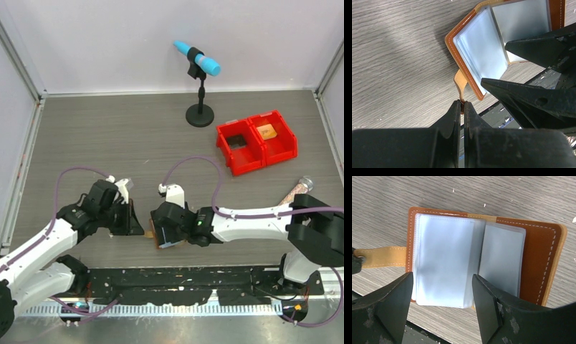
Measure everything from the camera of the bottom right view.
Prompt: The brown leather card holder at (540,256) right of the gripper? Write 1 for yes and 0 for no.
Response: 1

